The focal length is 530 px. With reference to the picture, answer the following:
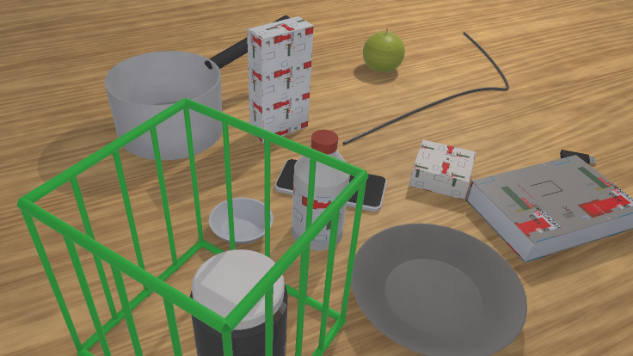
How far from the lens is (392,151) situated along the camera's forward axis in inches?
32.84

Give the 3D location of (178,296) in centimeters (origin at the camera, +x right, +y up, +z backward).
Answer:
(-8.8, -7.6, -33.6)

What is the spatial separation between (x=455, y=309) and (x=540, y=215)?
18.2 cm

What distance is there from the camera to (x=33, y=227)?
0.41 metres

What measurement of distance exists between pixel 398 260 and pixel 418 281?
3.6cm

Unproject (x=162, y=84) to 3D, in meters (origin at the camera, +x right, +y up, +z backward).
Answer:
(-0.258, 0.156, -0.882)

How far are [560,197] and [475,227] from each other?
0.387 ft

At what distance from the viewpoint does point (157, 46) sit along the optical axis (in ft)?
3.52

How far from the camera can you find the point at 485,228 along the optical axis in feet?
2.33

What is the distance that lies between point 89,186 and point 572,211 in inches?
25.32

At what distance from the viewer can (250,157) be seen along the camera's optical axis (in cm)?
80.1

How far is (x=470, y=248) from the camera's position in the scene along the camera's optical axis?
25.83 inches

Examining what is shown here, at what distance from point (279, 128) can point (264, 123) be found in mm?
33

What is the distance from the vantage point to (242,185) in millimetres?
750

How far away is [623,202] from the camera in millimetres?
713

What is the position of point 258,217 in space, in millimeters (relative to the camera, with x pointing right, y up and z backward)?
(-76, -52, -689)

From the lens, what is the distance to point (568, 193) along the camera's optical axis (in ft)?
2.37

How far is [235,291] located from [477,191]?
40.7cm
